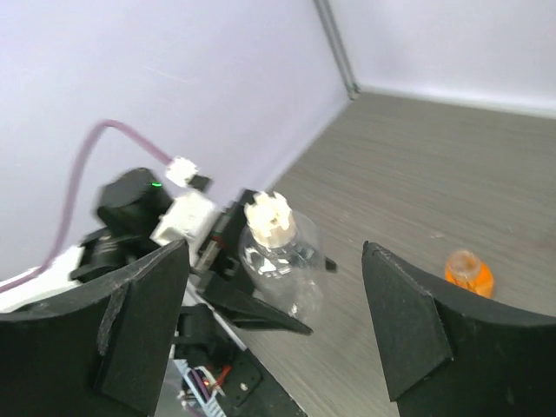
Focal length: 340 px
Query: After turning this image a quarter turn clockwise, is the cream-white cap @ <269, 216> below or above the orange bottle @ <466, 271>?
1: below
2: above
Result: 2: above
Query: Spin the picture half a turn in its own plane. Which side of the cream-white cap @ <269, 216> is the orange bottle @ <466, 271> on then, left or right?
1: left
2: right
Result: 1: left
